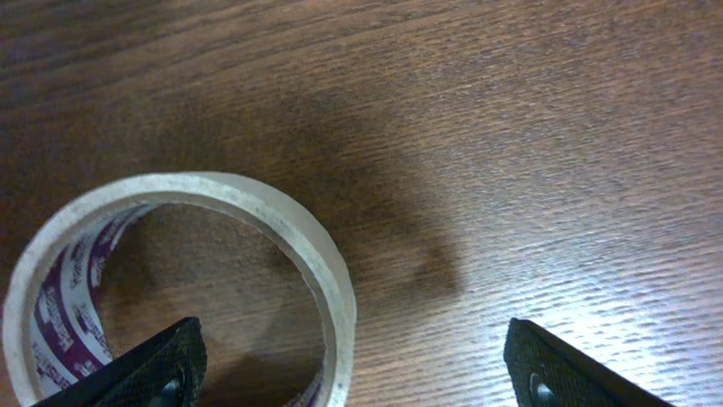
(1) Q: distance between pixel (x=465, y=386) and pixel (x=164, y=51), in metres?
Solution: My estimate is 0.144 metres.
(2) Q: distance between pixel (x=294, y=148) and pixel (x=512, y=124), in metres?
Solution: My estimate is 0.068 metres.
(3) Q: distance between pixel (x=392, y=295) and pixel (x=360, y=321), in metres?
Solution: My estimate is 0.014 metres.
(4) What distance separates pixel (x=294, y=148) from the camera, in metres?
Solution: Its depth is about 0.114 metres.
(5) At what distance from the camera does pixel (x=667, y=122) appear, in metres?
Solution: Close to 0.112 metres.
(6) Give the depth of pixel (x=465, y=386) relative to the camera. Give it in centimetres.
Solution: Maybe 12.2 centimetres.
